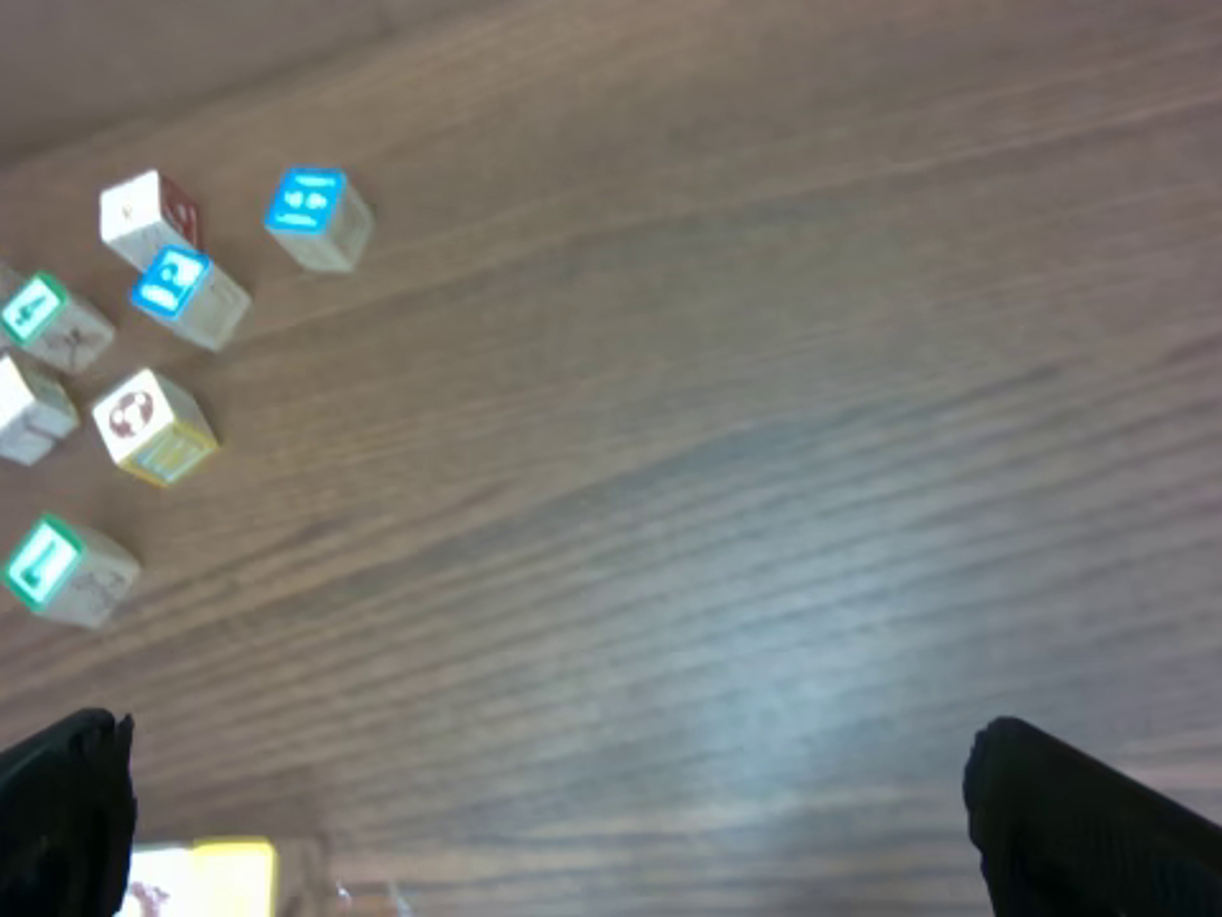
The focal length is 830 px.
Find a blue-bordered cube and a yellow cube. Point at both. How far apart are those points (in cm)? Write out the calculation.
Blue-bordered cube: at (316, 220), depth ≈ 33.9 cm
Yellow cube: at (159, 436), depth ≈ 32.3 cm
Gap across the image ≈ 10.6 cm
Depth gap = 33.9 - 32.3 = 1.6 cm
Distance = √(gap across the image² + depth gap²) = √(10.6² + 1.6²) = 10.7 cm
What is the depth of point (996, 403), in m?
0.273
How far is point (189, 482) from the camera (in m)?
0.345
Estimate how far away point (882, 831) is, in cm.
23.7
